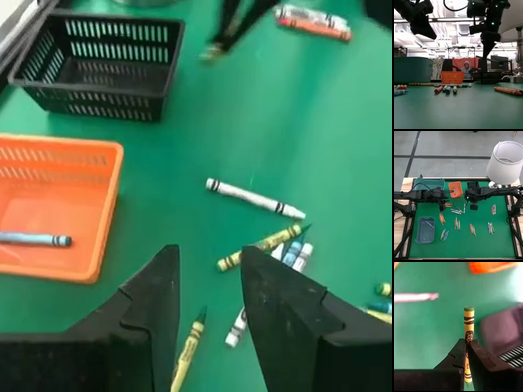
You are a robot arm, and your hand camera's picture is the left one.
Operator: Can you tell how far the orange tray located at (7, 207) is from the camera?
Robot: 326 millimeters
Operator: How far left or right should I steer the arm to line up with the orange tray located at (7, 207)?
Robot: 171 millimeters left
